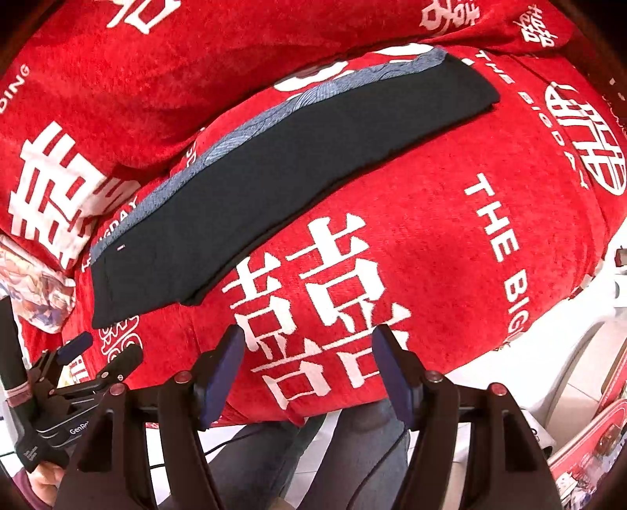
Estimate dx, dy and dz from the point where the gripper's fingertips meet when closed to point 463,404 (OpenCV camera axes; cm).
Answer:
(5.0, 0.9, -7.1)

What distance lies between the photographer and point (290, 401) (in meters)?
0.30

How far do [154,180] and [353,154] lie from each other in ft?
1.34

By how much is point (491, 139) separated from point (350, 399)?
1.363 feet

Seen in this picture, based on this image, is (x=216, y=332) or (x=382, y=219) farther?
(x=216, y=332)

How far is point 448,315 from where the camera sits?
24.8 centimetres

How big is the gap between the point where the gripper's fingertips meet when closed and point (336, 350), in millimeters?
164

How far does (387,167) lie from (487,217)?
141mm

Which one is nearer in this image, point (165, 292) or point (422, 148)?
point (422, 148)

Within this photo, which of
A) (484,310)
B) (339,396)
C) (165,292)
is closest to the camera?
(484,310)

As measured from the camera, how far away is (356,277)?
0.27m

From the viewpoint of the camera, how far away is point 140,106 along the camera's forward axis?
0.25m

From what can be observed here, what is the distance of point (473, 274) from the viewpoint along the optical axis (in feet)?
0.78

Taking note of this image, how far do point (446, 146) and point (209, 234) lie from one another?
1.133 feet

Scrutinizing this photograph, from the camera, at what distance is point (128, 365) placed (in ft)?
0.47

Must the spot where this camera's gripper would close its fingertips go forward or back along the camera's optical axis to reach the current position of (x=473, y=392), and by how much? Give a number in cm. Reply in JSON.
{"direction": "back", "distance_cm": 6.7}

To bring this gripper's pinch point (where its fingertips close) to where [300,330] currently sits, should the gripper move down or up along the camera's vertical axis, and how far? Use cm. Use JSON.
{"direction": "down", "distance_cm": 4.0}

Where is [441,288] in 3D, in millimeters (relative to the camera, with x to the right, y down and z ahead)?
(154, 25, 248)

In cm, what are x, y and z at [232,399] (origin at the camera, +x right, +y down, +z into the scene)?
(-12.1, 21.2, 33.5)

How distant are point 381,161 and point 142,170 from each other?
436 mm

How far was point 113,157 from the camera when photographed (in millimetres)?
293

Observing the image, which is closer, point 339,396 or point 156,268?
point 339,396

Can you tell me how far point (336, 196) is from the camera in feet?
0.92

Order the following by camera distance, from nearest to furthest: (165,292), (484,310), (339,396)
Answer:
1. (484,310)
2. (339,396)
3. (165,292)

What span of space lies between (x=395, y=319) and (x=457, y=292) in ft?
0.27

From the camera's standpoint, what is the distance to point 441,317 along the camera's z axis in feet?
0.82

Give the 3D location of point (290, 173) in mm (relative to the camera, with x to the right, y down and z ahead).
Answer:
(-22, -119, 290)
